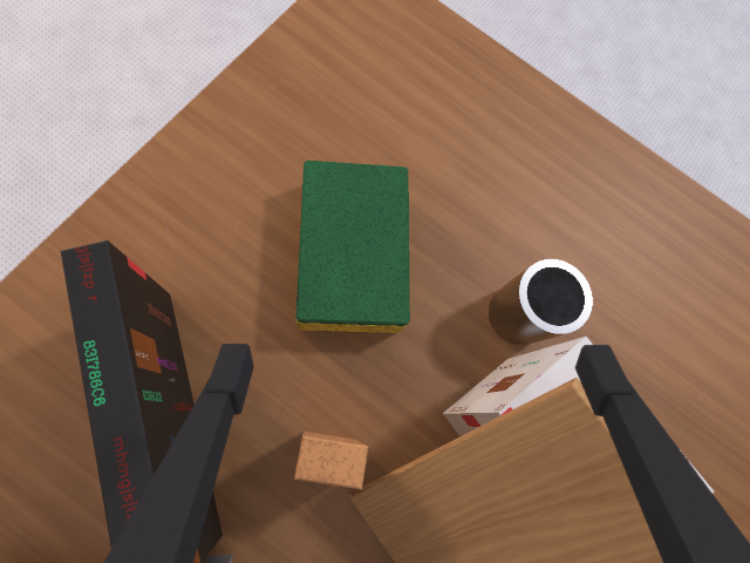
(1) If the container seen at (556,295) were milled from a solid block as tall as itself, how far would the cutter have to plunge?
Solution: 4.6 cm
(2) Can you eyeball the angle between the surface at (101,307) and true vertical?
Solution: 90°
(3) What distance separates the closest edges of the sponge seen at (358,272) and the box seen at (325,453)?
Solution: 5.4 cm
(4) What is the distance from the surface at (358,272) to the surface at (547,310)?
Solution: 11.7 cm
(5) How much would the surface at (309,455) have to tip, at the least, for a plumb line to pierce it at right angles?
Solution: 0°
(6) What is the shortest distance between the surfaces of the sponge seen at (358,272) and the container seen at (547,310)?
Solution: 5.3 cm
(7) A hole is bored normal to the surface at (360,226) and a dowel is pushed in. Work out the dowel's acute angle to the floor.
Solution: 90°
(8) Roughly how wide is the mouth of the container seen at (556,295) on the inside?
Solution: 3.1 cm
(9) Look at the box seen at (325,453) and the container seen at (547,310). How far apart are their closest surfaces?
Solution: 10.1 cm
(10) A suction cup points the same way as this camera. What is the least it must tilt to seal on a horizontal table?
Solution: 17°
